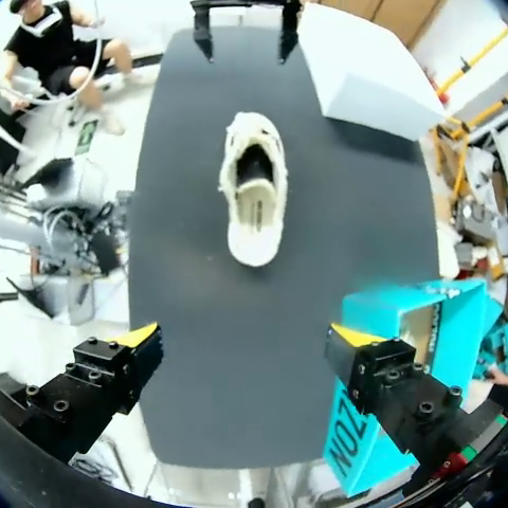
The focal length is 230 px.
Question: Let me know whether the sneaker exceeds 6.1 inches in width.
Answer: no

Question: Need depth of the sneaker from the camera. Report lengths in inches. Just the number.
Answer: 12

